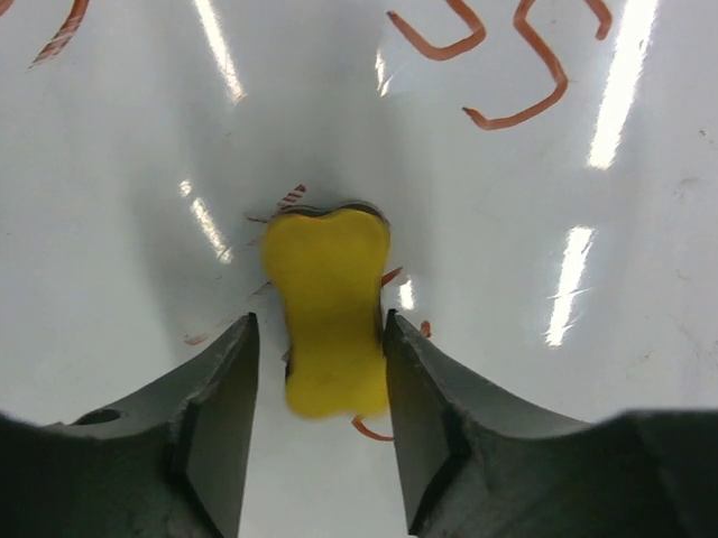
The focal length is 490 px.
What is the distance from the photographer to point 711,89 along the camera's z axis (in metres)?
0.147

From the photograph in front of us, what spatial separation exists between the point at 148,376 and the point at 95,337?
0.023 metres

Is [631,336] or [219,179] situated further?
[631,336]

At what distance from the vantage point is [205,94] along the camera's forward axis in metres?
0.134

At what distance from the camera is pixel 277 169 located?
145mm

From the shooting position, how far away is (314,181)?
147 mm

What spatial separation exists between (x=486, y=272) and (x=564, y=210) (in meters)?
0.031

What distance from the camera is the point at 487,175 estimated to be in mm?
151

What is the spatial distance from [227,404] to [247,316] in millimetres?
42

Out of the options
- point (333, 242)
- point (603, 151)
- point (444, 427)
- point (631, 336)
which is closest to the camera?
point (444, 427)

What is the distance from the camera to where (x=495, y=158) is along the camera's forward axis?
0.149m

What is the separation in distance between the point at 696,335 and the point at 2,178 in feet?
0.783

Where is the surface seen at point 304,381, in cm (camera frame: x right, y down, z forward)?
(-1.7, 3.4, 14.6)

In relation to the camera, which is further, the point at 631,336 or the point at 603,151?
the point at 631,336

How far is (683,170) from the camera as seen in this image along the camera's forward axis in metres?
0.156

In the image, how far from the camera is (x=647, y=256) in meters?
0.167

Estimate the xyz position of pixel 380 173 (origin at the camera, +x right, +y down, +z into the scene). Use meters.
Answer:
(0.006, -0.029, 0.148)

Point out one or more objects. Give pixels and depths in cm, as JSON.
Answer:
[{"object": "yellow eraser", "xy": [328, 303], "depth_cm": 13.5}, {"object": "strokes", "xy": [552, 64], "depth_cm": 14.0}]
